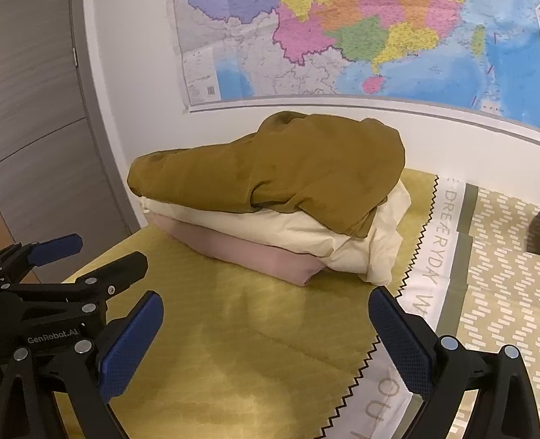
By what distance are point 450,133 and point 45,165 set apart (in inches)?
54.65

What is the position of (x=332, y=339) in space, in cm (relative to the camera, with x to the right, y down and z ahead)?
(5.5, 10.5, 20.7)

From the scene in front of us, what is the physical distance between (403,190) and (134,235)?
41.4cm

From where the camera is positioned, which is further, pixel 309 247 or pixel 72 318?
pixel 309 247

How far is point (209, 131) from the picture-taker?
2.094ft

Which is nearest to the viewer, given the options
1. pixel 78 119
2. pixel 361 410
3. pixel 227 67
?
pixel 361 410

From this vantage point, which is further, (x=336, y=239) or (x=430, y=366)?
(x=336, y=239)

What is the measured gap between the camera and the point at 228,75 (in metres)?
0.51

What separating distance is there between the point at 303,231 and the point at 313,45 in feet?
1.06

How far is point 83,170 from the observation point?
1.01 metres

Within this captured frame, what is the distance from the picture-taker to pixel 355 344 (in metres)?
0.20

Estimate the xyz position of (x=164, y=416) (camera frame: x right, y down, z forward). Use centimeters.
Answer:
(-8.6, 16.2, 15.5)

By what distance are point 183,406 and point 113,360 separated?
0.15 meters

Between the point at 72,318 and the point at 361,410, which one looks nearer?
the point at 72,318

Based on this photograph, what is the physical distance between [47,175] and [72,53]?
2.045ft

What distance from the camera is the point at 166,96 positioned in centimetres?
68.7

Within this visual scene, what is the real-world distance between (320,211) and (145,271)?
0.15 m

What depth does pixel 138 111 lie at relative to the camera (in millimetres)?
851

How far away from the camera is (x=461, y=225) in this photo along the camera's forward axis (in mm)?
322

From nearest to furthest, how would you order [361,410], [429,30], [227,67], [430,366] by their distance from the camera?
1. [430,366]
2. [361,410]
3. [429,30]
4. [227,67]

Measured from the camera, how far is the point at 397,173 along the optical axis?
24.9 cm

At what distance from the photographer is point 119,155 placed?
3.747ft

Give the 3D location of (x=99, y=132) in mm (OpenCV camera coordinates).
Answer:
(-845, -437, 1042)
